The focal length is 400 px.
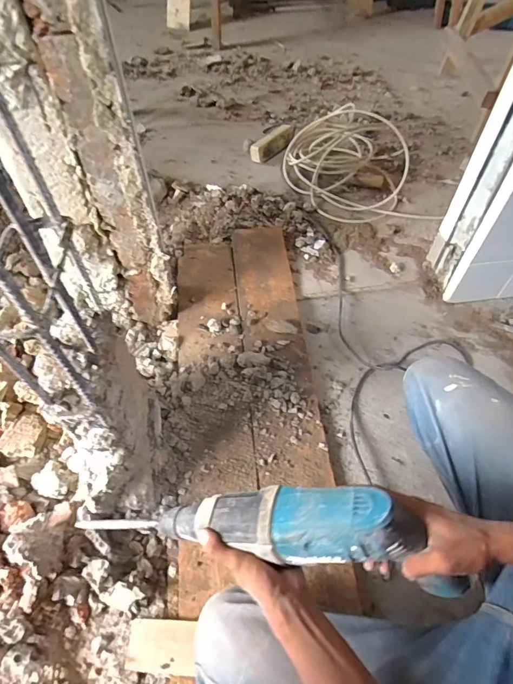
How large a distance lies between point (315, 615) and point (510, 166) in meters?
0.85

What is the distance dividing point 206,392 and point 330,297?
42.7cm

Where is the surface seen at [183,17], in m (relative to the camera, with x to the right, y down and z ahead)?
(-0.378, -1.687, 2.089)

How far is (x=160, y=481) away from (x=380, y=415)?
0.48m

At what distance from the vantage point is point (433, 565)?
0.40m

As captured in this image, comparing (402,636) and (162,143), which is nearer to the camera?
(402,636)

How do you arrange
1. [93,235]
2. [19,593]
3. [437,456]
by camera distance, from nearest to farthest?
[437,456] → [19,593] → [93,235]

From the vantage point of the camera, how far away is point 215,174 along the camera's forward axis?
1426mm

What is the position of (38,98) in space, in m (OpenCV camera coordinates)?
(-0.313, -0.349, 0.578)

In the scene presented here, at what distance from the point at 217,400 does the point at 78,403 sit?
1.228 ft

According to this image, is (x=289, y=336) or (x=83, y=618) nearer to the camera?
(x=83, y=618)

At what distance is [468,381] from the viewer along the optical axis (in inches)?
23.31

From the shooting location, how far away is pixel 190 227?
1.18 m

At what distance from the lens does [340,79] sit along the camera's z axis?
177.6 centimetres

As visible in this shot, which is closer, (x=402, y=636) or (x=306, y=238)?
(x=402, y=636)

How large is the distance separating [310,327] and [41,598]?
75.5cm

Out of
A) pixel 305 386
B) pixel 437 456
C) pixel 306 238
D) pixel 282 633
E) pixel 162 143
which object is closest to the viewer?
pixel 282 633

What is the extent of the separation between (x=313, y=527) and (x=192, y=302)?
0.72 m

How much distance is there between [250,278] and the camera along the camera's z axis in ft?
3.54

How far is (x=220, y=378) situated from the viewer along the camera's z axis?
0.91 metres

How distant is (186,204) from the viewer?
1.27 metres

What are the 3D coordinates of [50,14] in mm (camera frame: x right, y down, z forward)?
(-253, -402, 494)

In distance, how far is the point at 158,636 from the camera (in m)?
0.64
